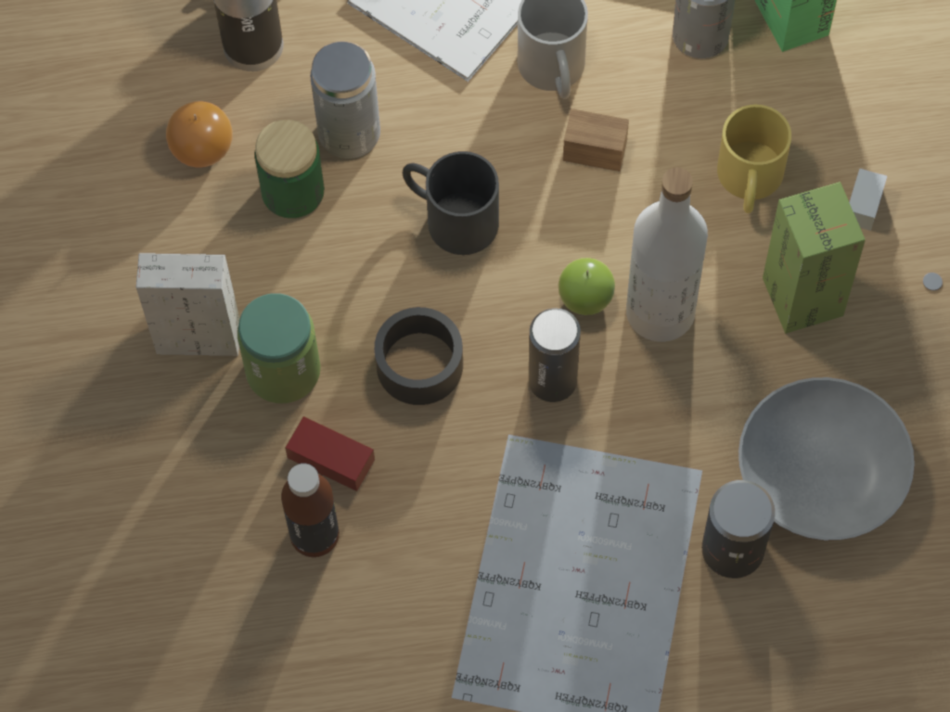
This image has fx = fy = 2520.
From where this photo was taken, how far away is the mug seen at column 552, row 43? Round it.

Somewhere near 277 cm.

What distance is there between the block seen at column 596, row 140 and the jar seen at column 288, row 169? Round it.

~35 cm

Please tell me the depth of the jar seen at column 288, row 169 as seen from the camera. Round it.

About 271 cm from the camera.

